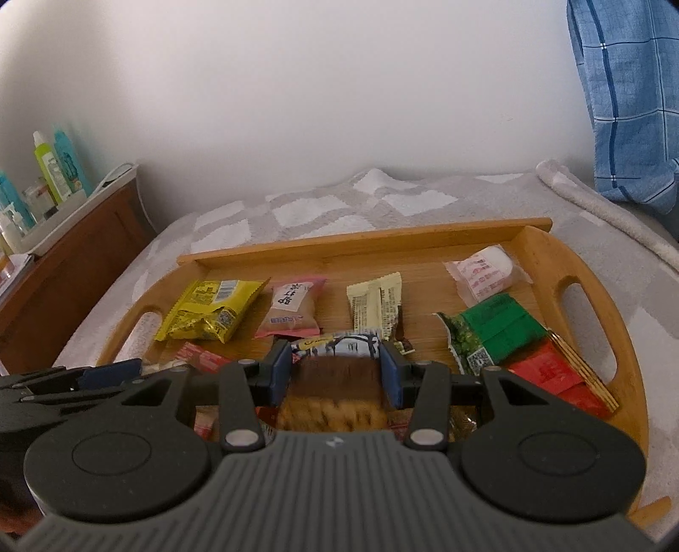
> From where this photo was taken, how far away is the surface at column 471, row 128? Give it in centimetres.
about 40.6 centimetres
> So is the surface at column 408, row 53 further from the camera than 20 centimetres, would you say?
yes
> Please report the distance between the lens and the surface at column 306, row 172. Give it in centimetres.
about 50.8 centimetres
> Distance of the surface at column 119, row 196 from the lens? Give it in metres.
about 0.481 metres
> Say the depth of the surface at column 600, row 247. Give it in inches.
about 8.9 inches
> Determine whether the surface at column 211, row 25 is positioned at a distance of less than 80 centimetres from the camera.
yes
